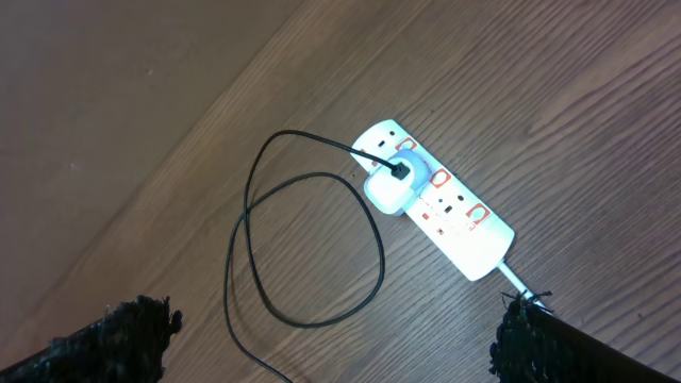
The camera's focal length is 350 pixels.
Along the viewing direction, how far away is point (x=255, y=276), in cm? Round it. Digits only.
48
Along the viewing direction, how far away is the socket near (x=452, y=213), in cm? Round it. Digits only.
36
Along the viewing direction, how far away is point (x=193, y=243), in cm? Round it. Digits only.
54
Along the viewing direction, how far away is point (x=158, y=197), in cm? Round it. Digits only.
59
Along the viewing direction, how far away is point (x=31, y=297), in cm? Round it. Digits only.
66
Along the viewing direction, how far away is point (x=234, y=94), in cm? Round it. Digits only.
56
